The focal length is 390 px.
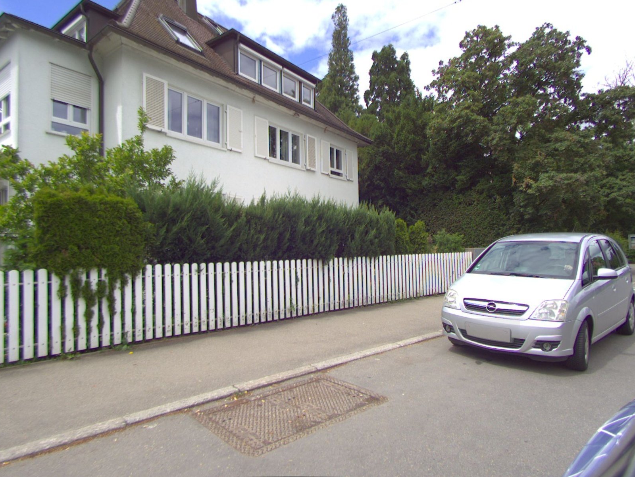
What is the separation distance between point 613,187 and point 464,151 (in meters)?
14.5

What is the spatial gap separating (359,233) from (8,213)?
6216mm

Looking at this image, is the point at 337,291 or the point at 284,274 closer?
the point at 284,274

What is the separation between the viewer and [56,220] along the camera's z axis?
461cm

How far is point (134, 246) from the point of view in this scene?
528cm

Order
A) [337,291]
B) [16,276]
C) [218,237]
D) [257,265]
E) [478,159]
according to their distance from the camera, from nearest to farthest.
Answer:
[16,276] < [218,237] < [257,265] < [337,291] < [478,159]

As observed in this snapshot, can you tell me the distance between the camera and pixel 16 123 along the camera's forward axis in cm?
896

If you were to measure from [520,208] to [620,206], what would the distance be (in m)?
15.2

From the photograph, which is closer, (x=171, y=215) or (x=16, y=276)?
(x=16, y=276)

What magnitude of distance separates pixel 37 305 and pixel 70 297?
354 mm

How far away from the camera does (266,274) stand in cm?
694

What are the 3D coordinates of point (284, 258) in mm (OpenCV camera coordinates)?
(-610, 359, 7326)

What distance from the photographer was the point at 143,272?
5420 mm

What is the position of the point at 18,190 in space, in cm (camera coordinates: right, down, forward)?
(-452, -69, 571)

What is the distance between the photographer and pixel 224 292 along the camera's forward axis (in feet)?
20.6

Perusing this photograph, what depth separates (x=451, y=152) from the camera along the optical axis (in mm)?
18874

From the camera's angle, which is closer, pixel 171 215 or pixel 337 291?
pixel 171 215

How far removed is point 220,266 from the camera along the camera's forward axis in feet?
20.4

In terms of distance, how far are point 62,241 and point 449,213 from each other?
18.0 m

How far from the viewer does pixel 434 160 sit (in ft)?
64.0

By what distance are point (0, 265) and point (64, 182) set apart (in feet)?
4.50

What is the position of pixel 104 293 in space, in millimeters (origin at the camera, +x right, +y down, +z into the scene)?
(-2777, 697, 4993)

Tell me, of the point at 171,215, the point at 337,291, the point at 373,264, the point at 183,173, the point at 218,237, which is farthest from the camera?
the point at 183,173
